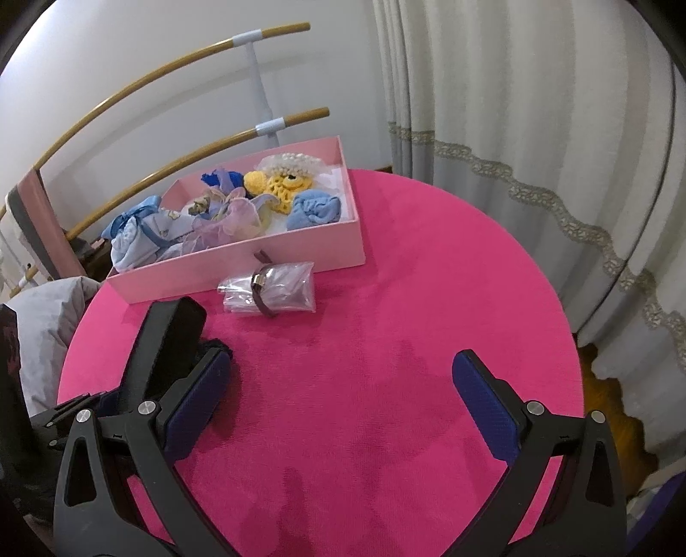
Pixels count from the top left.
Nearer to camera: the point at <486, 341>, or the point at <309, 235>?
The point at <486, 341> is closer to the camera.

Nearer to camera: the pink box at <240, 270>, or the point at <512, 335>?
The point at <512, 335> is closer to the camera.

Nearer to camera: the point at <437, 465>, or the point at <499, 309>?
The point at <437, 465> is closer to the camera.

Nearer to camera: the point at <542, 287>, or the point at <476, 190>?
The point at <542, 287> is closer to the camera.

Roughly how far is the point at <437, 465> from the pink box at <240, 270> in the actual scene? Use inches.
About 8.4 in apart.

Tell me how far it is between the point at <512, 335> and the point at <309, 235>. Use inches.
About 6.8 in.

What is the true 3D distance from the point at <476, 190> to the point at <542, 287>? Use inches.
My estimate is 41.1 in.

